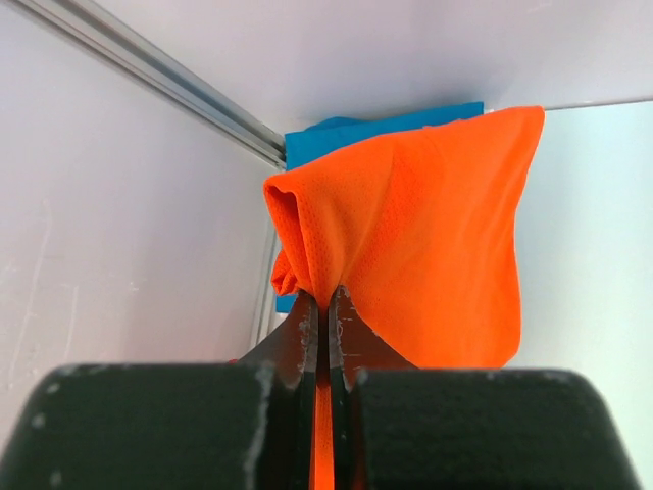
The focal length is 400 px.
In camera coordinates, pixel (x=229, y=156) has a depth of 20.2in.
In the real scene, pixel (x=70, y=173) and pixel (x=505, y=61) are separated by 14.8in, point to point.
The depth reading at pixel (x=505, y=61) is 12.4in.
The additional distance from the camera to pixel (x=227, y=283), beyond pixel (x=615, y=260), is 7.9in.
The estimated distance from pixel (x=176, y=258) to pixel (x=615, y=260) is 16.7in.
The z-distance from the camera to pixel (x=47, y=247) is 13.2in.
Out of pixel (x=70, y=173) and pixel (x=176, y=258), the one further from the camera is pixel (x=176, y=258).
